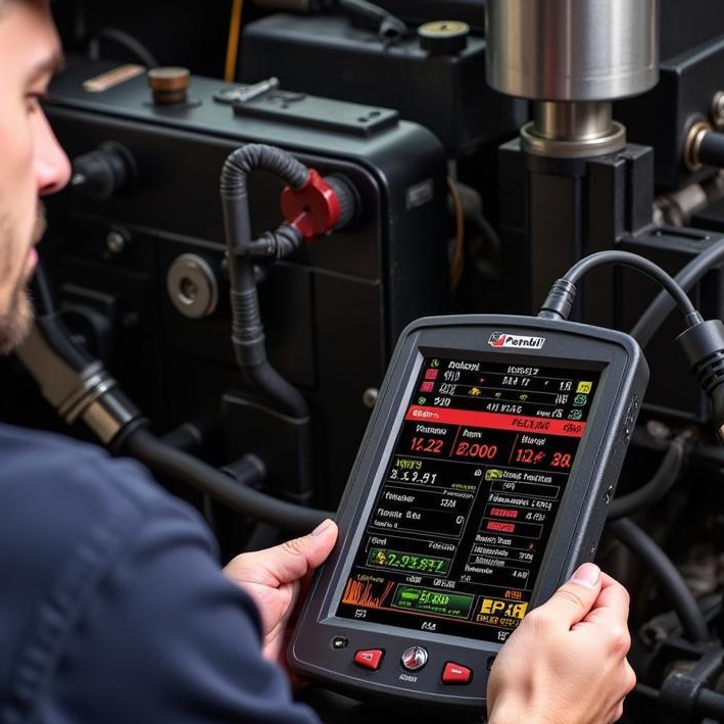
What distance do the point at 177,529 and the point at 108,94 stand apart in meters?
1.03

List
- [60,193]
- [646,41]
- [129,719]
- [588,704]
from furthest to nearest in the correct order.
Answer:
1. [60,193]
2. [646,41]
3. [588,704]
4. [129,719]

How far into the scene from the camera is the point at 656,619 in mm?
1603

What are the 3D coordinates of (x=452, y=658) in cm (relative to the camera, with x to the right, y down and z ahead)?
(6, 20, 111)

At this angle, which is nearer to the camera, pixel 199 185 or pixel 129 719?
pixel 129 719

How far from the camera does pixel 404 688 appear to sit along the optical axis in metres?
1.10

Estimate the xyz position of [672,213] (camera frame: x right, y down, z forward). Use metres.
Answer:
(0.30, -0.14, 1.58)

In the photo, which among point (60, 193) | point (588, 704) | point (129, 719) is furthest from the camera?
point (60, 193)

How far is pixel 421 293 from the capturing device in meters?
1.54

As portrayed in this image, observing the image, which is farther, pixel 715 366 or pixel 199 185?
pixel 199 185

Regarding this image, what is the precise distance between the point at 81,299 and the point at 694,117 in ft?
2.19

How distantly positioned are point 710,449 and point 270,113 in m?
0.53

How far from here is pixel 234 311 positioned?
4.96 feet

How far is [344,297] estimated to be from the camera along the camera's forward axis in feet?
5.01

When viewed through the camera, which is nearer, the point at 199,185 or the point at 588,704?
the point at 588,704

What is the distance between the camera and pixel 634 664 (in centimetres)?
158

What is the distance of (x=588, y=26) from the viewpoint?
1360mm

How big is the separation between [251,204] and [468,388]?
0.45 meters

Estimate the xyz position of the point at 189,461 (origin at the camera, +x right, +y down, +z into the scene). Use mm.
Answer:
(-169, 97, 1594)

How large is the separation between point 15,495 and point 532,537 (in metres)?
0.49

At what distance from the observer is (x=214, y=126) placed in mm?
1582

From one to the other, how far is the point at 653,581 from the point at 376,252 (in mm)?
459

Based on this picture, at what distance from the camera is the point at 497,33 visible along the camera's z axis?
1.40 m
